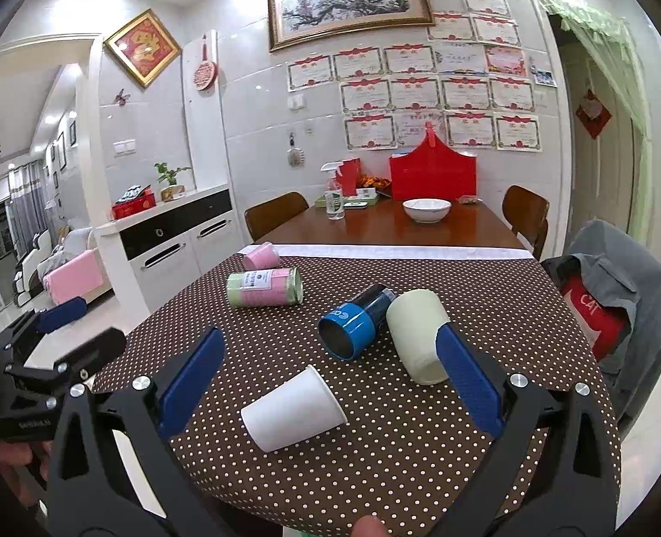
**Seen from the camera, which is farther off, the surface at 264,342 or the surface at 360,474?**
Given the surface at 264,342 and the surface at 360,474, the farther one from the lens is the surface at 264,342.

**the depth at the surface at 212,421?**
The surface at 212,421 has a depth from the camera of 256 mm.

**Need the closer of the surface at 445,69 and the surface at 275,279 to the camera.**
Of the surface at 445,69 and the surface at 275,279, the lower depth value goes to the surface at 275,279.

**What's the distance from my viewpoint to the surface at 234,39?**
The z-distance from the camera to the surface at 234,39 is 1162 mm.

**depth of the surface at 323,189**
The distance from the camera to the surface at 323,189 is 1484 mm.

**What's the distance between the surface at 234,39 and the surface at 323,189?**
A string stretched from the surface at 234,39 to the surface at 323,189 would measure 1245 mm.

